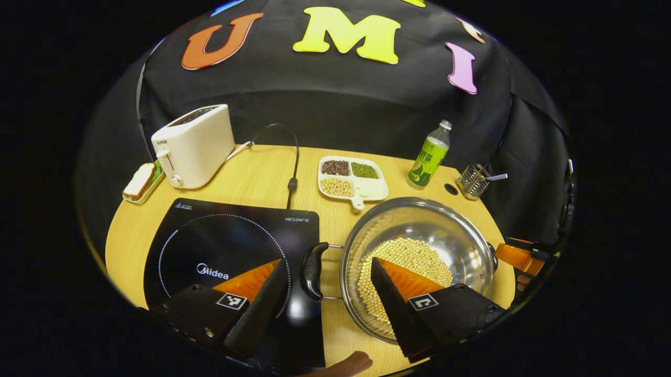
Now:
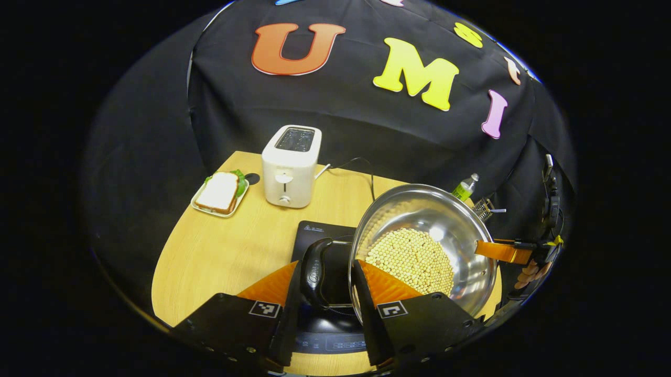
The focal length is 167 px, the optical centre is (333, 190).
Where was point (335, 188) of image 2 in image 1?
[248, 165]
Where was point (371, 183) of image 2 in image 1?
[297, 155]
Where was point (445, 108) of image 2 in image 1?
[393, 60]
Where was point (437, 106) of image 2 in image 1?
[381, 59]
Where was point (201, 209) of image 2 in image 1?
[127, 199]
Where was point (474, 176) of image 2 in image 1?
[444, 123]
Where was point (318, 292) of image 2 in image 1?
on the gripper
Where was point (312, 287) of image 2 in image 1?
on the gripper
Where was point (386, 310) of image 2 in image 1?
on the gripper
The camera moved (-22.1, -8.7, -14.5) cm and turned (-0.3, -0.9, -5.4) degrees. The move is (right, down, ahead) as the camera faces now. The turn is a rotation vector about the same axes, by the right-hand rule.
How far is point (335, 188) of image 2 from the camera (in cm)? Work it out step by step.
In image 1: (248, 165)
Lens distortion: too large to triangulate
Depth ≈ 55.1 cm
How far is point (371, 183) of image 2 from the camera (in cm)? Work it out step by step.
In image 1: (297, 155)
Lens distortion: small
With the camera's turn undone = (297, 155) rotated by (0.3, 0.9, 5.4) degrees = (303, 151)
Disparity in x = 303 − 371 = -68 px
Pixels from centre = 303 − 333 = -30 px
Depth = (focal length × move right − pixels from centre × move ahead) ÷ disparity = (167 × (-22.1) − (-30) × (-14.5)) ÷ (-68) = (-3690.7 − 435) ÷ (-68) = -4125.7 ÷ (-68) = 60.7 cm
